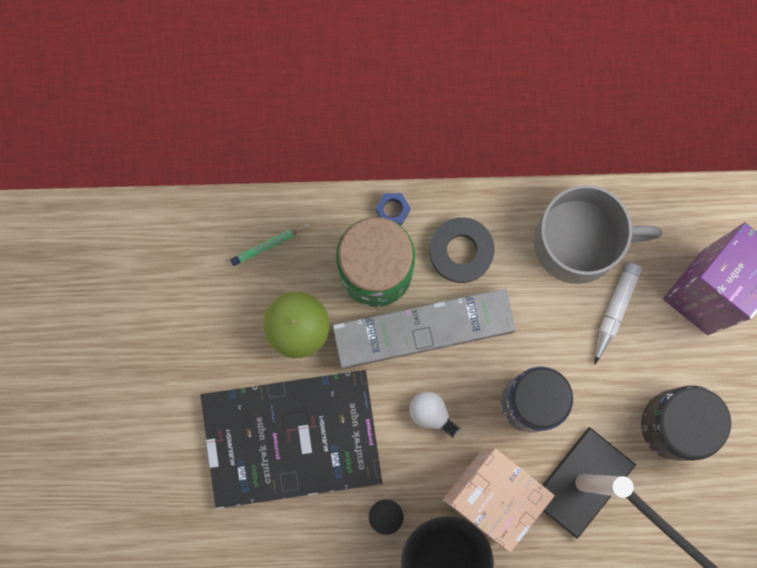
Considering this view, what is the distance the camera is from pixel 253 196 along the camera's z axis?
1.64 m

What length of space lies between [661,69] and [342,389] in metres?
1.04

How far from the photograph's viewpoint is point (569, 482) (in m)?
1.59

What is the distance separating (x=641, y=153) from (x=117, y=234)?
1.04 m

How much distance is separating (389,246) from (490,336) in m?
0.17

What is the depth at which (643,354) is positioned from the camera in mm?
1617

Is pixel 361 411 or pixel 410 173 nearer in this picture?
pixel 361 411

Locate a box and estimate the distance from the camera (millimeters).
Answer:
[498, 498], 1419 millimeters

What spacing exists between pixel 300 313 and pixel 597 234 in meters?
0.33

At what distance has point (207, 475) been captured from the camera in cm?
160.3

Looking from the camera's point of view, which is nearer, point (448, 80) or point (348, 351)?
point (348, 351)

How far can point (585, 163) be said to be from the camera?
7.855ft

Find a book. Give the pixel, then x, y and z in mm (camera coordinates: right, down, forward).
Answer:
(291, 439), at (-91, 162, 1596)

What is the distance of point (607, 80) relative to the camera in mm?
2409

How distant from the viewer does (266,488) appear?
159.0 centimetres

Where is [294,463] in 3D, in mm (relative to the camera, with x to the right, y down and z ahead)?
(-87, 187, 1593)

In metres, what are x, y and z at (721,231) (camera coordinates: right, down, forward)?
(0.365, -0.056, 1.632)

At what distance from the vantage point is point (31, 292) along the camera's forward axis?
5.333ft
